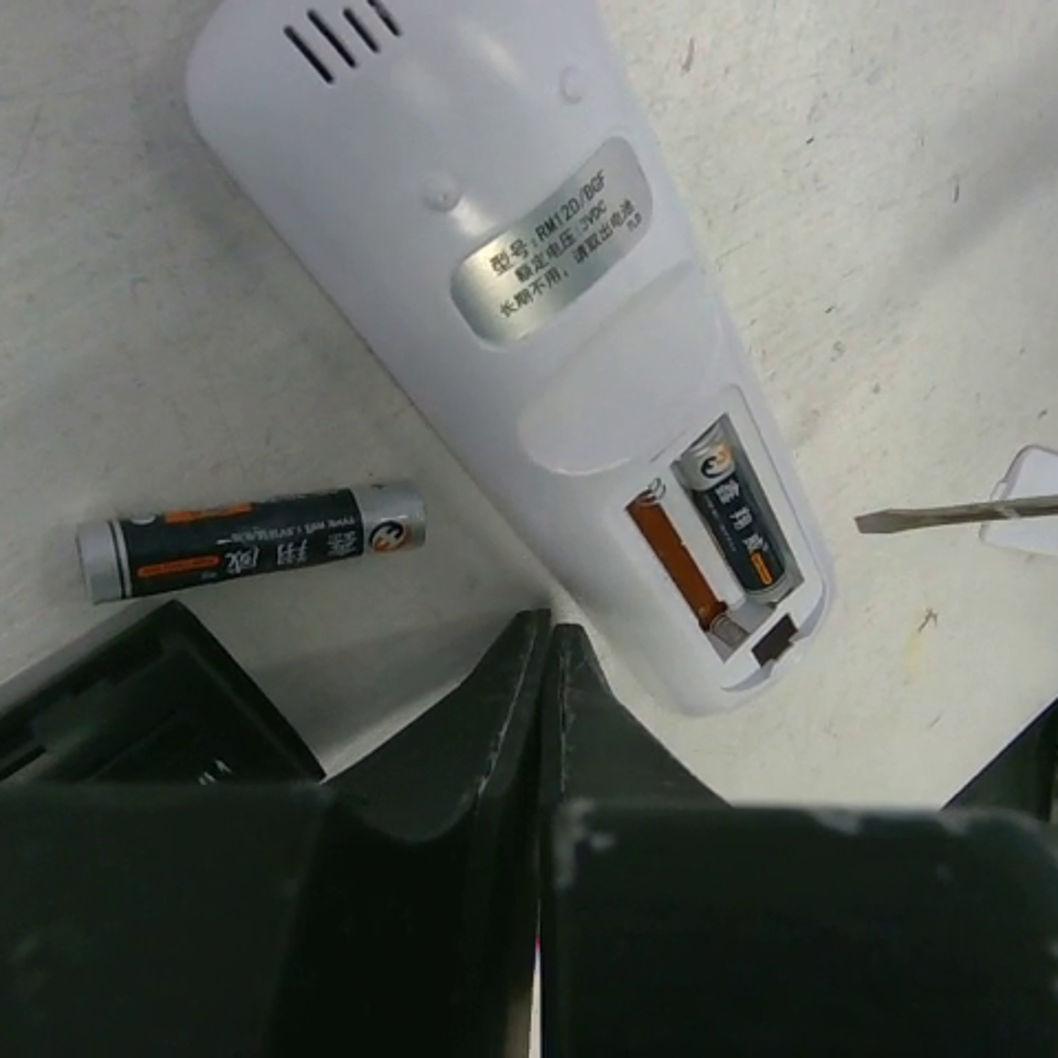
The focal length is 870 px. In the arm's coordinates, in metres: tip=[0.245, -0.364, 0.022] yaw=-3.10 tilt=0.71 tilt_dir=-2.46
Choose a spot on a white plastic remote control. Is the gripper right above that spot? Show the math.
White plastic remote control: pixel (519, 287)
Spot straight below the gripper: (535, 625)
Gap right in the image ≈ -0.014 m
Gap up in the image ≈ 0.065 m
Image right, in the arm's axes = (cos(yaw), sin(yaw)) = (cos(-3.10), sin(-3.10)) = (-0.999, -0.042)
Image up, in the arm's axes = (-sin(yaw), cos(yaw)) = (0.042, -0.999)
Move = gap right * image right + gap up * image up = -0.014 * (-0.999, -0.042) + 0.065 * (0.042, -0.999) = (0.017, -0.064) m
Goal = tip + move = (0.245, -0.364) + (0.017, -0.064) = (0.262, -0.428) m
Length of the move = sqrt(0.017^2 + (-0.064)^2) = 0.066 m
Lined up (within 0.02 m)? 0.066 >= 0.02, so no
